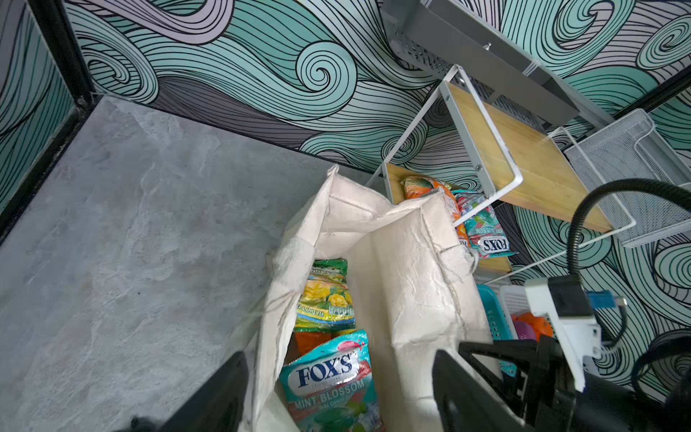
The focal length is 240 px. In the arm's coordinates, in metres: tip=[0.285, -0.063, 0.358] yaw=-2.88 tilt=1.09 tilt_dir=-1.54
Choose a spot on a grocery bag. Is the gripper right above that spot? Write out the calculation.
Grocery bag: at (411, 285)
Where the gripper would land: (276, 376)
Offset right in the picture ≈ 0.175 m
Offset up in the picture ≈ 0.100 m
Picture right, in the arm's axes = (cos(yaw), sin(yaw)) = (cos(-2.88), sin(-2.88)) = (-0.966, -0.259)
Picture up, in the arm's axes = (-sin(yaw), cos(yaw)) = (0.259, -0.966)
Move = offset right × picture right + offset up × picture up = 0.175 × (-0.966, -0.259) + 0.100 × (0.259, -0.966) = (-0.143, -0.142) m
Target = tip + move = (0.285, -0.063) + (-0.143, -0.142) = (0.142, -0.205) m
Distance to move = √((-0.143)² + (-0.142)²) = 0.202 m
Lined up (within 0.02 m)? 0.202 ≥ 0.02, so no
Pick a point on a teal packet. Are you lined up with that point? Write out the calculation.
Teal packet: at (327, 383)
Where the gripper would land: (276, 376)
Offset right in the picture ≈ 0.100 m
Offset up in the picture ≈ -0.001 m
Picture right, in the arm's axes = (cos(yaw), sin(yaw)) = (cos(-2.88), sin(-2.88)) = (-0.966, -0.259)
Picture up, in the arm's axes = (-sin(yaw), cos(yaw)) = (0.259, -0.966)
Move = offset right × picture right + offset up × picture up = 0.100 × (-0.966, -0.259) + (-0.001) × (0.259, -0.966) = (-0.097, -0.025) m
Target = tip + move = (0.285, -0.063) + (-0.097, -0.025) = (0.188, -0.088) m
Distance to move = √((-0.097)² + (-0.025)²) = 0.100 m
Lined up (within 0.02 m)? 0.100 ≥ 0.02, so no
